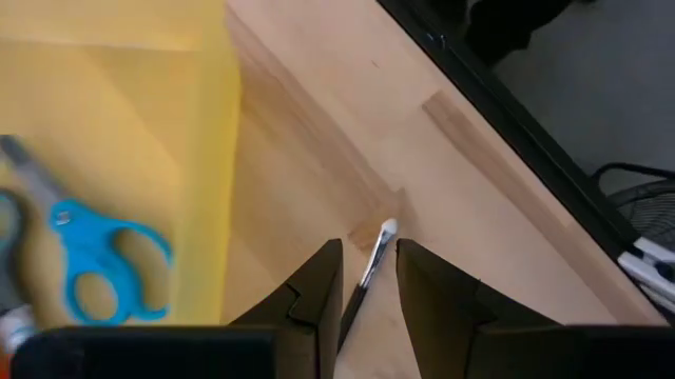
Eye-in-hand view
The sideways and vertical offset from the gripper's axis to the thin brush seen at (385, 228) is 14 mm right and 25 mm down.
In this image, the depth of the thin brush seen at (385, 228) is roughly 183 mm.
